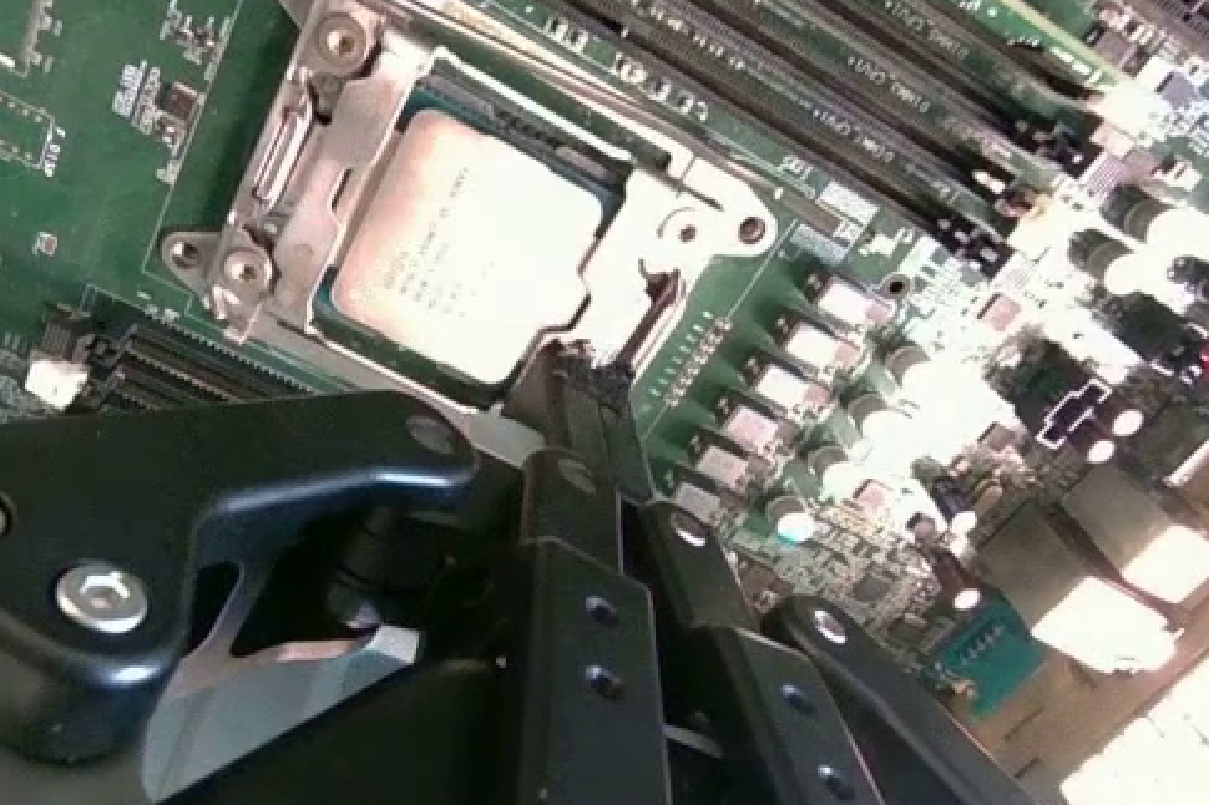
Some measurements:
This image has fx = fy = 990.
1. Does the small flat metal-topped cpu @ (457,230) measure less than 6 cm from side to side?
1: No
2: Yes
2
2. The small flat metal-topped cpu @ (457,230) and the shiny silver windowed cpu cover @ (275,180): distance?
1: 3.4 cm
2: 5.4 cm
1
